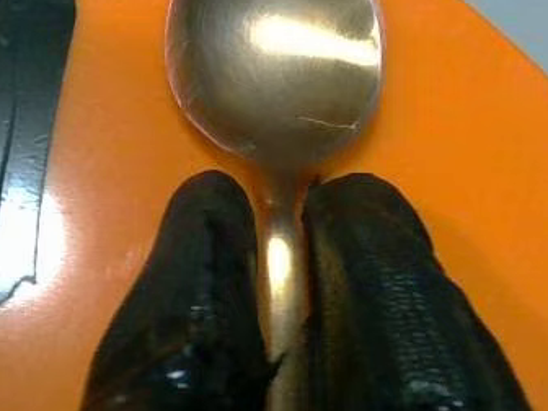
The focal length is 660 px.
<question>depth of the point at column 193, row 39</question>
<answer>0.108 metres.</answer>
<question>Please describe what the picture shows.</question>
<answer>The picture shows a metal spoon between two black gripper fingers over a glossy orange surface, with a dark, shiny object at the left edge.</answer>
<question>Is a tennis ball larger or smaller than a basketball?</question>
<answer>A tennis ball is smaller than a basketball.</answer>
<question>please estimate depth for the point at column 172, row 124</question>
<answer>0.113 metres.</answer>
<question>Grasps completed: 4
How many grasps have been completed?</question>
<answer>4 grasps.</answer>
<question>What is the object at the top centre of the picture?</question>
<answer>It is a metal spoon.</answer>
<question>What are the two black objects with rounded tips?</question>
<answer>The fingers of a gripper.</answer>
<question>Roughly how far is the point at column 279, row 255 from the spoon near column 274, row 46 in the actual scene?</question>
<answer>0.036 metres.</answer>
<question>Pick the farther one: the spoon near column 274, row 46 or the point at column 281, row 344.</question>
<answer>The spoon near column 274, row 46.</answer>
